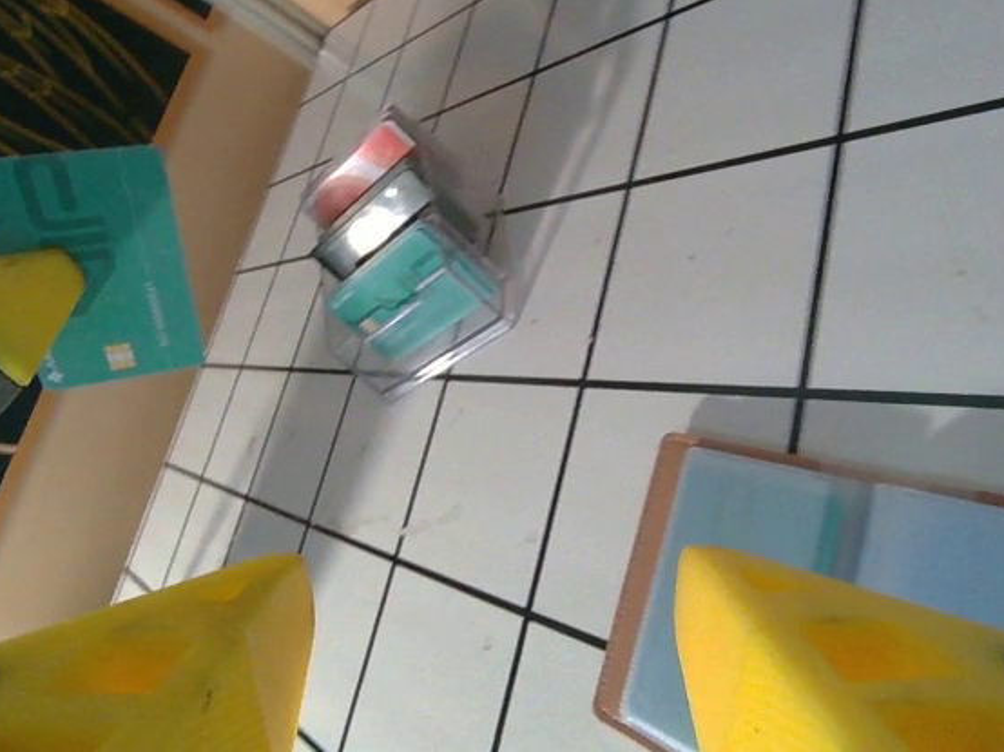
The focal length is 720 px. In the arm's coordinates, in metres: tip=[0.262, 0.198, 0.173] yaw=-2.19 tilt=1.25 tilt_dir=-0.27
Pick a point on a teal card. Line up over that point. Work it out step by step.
Teal card: pixel (98, 207)
Spot straight below the gripper: (942, 711)
Error right in the picture ≈ -0.123 m
Error up in the picture ≈ 0.131 m
Picture right, in the arm's axes = (cos(yaw), sin(yaw)) = (cos(-2.19), sin(-2.19)) = (-0.580, -0.814)
Picture up, in the arm's axes = (-sin(yaw), cos(yaw)) = (0.814, -0.580)
Move = error right * picture right + error up * picture up = -0.123 * (-0.580, -0.814) + 0.131 * (0.814, -0.580) = (0.178, 0.024) m
New position = tip + move = (0.262, 0.198) + (0.178, 0.024) = (0.440, 0.222) m
Length of the move = sqrt(0.178^2 + 0.024^2) = 0.180 m
Lined up to begin with (within 0.02 m)? 0.180 >= 0.02, so no
